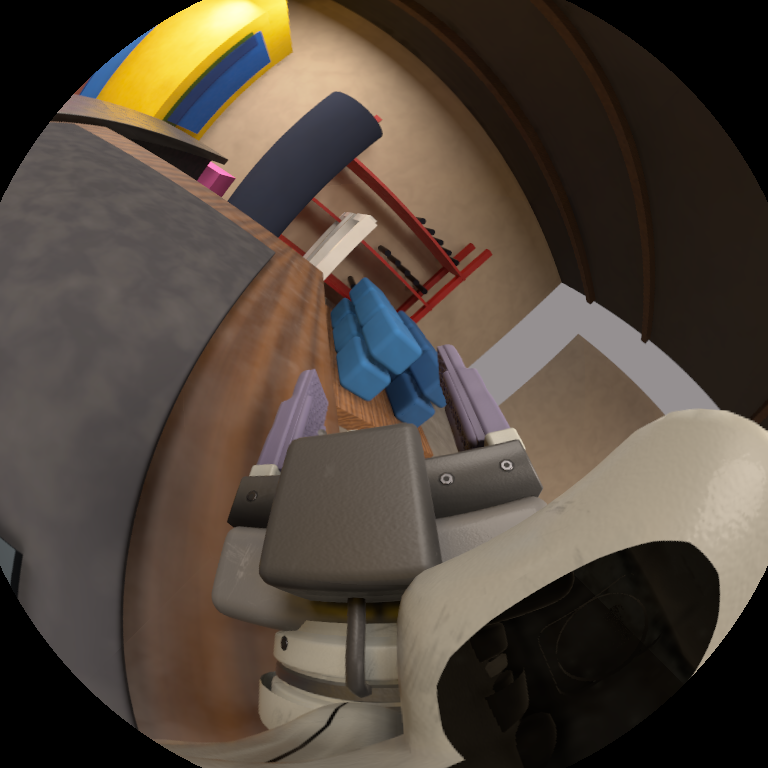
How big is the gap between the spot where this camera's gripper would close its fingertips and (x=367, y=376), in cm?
178.6

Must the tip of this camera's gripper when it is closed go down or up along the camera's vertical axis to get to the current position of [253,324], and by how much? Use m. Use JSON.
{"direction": "up", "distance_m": 0.069}

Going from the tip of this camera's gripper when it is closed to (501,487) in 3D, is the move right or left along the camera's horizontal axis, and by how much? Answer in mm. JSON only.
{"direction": "right", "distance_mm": 34}

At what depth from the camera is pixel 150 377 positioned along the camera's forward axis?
0.115m

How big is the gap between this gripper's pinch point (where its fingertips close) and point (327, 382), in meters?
0.191

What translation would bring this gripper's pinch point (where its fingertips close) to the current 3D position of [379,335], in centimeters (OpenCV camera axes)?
(-3.0, -35.3, 171.0)

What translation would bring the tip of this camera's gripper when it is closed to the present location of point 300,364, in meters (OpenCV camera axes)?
(-0.102, -0.020, 0.154)

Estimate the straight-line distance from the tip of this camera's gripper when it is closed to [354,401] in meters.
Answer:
1.854

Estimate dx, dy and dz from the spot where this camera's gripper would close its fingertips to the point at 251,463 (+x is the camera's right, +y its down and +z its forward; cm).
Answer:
(-9.4, 6.3, 0.6)

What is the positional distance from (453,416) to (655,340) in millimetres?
5397

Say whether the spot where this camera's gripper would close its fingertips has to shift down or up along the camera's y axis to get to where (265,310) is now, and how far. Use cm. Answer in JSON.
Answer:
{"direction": "up", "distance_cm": 10.0}

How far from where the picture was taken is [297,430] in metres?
0.110

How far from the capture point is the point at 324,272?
63.73 inches

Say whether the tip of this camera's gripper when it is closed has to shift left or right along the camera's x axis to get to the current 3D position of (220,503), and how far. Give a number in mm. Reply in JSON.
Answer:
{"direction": "left", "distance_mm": 98}

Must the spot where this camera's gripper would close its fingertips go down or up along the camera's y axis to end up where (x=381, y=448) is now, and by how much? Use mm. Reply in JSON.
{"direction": "down", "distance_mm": 18}

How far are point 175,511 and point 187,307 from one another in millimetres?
176

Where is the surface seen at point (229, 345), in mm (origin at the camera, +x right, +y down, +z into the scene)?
(-157, -39, 226)

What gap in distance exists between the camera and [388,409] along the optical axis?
239.9 centimetres

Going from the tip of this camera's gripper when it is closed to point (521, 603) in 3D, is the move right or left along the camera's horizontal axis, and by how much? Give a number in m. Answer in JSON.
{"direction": "right", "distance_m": 0.032}

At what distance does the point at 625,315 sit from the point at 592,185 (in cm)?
260.1
